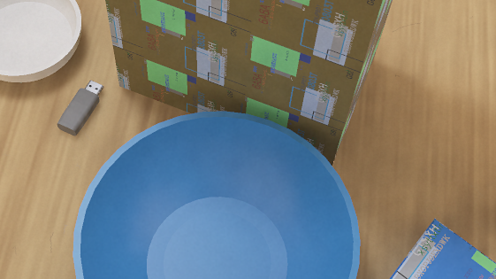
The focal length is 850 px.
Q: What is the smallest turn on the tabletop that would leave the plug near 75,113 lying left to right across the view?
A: 65°.
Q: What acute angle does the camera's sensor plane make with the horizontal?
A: 27°.
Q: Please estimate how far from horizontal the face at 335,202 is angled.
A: 67°.
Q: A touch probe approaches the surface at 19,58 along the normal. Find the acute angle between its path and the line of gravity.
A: 0°.
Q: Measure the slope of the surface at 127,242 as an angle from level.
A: 44°.
